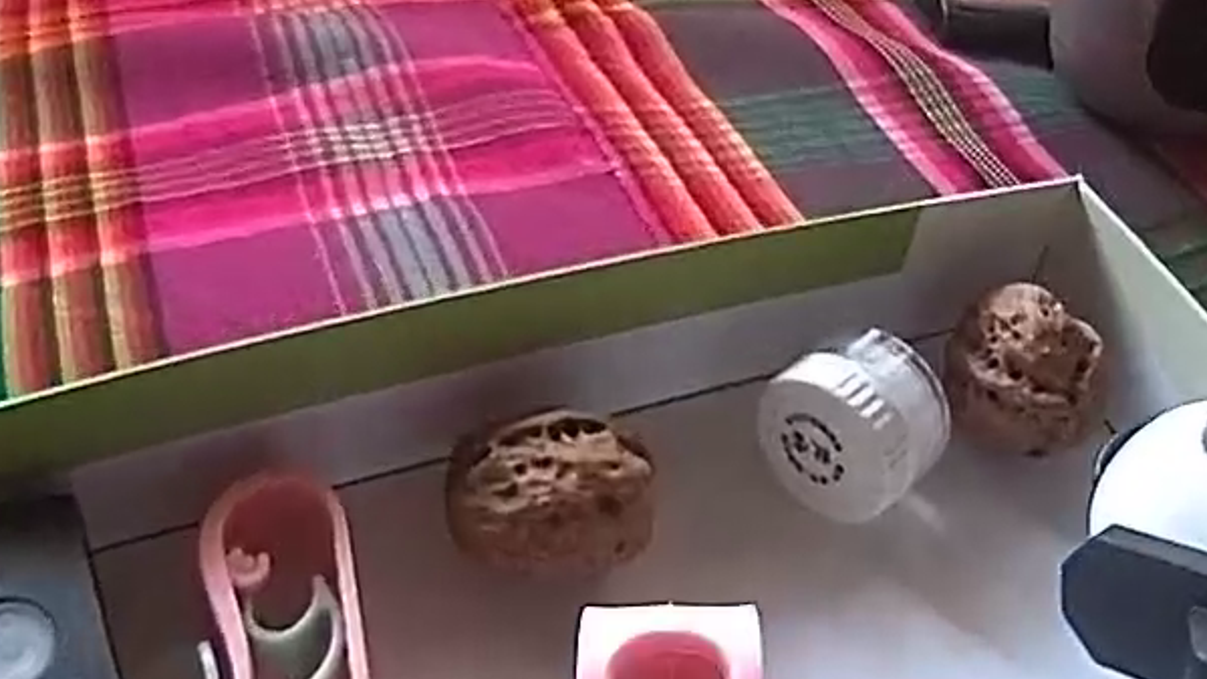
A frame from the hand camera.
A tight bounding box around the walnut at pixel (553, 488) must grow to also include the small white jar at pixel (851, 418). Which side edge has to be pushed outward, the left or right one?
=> right
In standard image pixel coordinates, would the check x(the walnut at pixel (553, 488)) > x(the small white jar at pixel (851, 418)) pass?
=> no
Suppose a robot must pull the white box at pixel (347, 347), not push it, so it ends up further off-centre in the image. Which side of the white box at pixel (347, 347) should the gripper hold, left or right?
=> left
